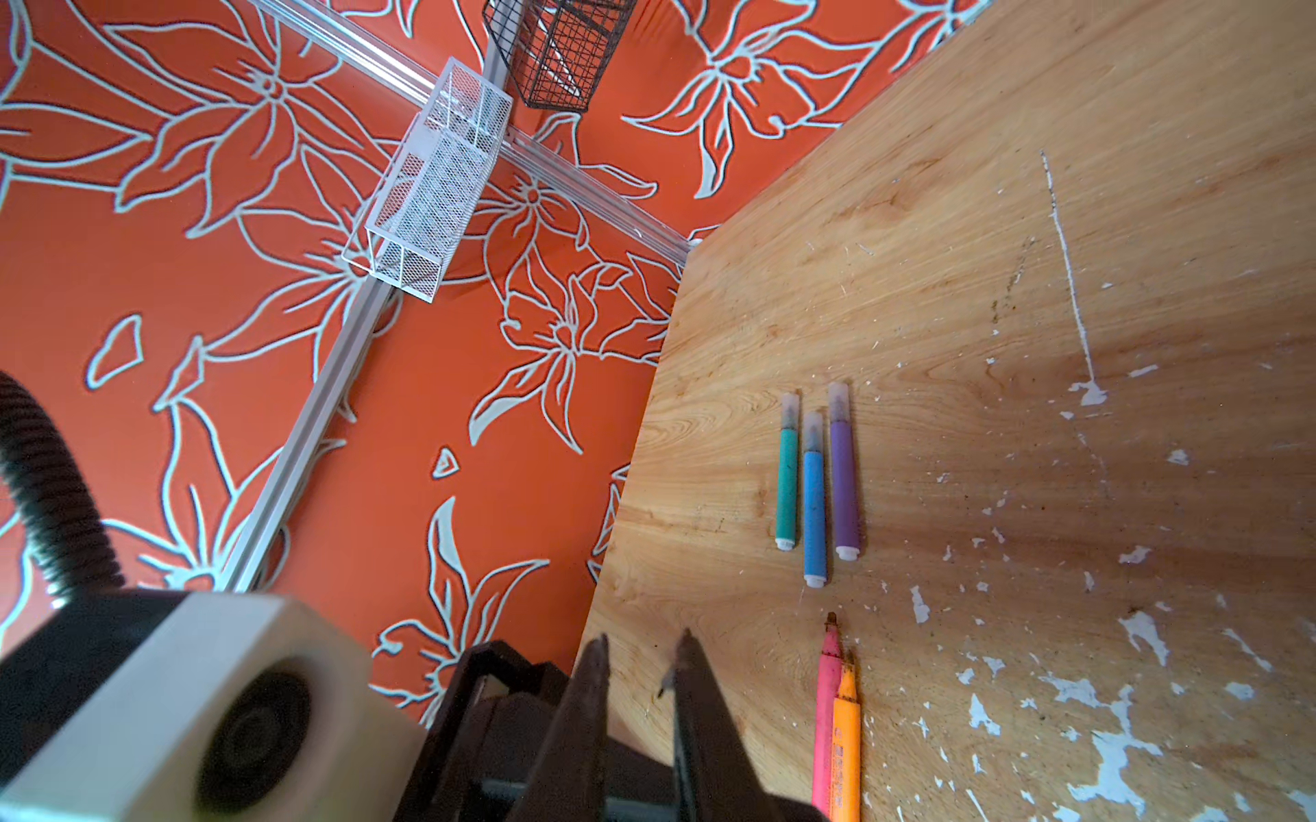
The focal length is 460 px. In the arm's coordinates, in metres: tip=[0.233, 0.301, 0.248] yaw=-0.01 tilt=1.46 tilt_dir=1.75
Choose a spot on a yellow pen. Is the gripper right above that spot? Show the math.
Yellow pen: pixel (847, 694)
Spot straight below the gripper: (1191, 799)
Gap right in the picture ≈ -0.122 m
Gap up in the picture ≈ 0.068 m
Picture right, in the arm's axes = (cos(yaw), sin(yaw)) = (cos(-0.01), sin(-0.01)) = (1.000, -0.010)
Picture up, in the arm's axes = (-sin(yaw), cos(yaw)) = (0.010, 1.000)
Move = gap right × picture right + gap up × picture up = -0.122 × (1.000, -0.010) + 0.068 × (0.010, 1.000) = (-0.121, 0.069) m
Goal = tip + move = (0.233, 0.301) + (-0.121, 0.069) = (0.112, 0.370) m
Length of the move = √((-0.121)² + 0.069²) = 0.139 m
Lined up (within 0.02 m)? 0.139 ≥ 0.02, so no
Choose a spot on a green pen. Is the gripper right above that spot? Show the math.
Green pen: pixel (788, 475)
Spot straight below the gripper: (1191, 799)
Gap right in the picture ≈ -0.109 m
Gap up in the picture ≈ 0.224 m
Picture right, in the arm's axes = (cos(yaw), sin(yaw)) = (cos(-0.01), sin(-0.01)) = (1.000, -0.010)
Picture up, in the arm's axes = (-sin(yaw), cos(yaw)) = (0.010, 1.000)
Move = gap right × picture right + gap up × picture up = -0.109 × (1.000, -0.010) + 0.224 × (0.010, 1.000) = (-0.107, 0.225) m
Goal = tip + move = (0.233, 0.301) + (-0.107, 0.225) = (0.126, 0.526) m
Length of the move = √((-0.107)² + 0.225²) = 0.249 m
Lined up (within 0.02 m)? 0.249 ≥ 0.02, so no
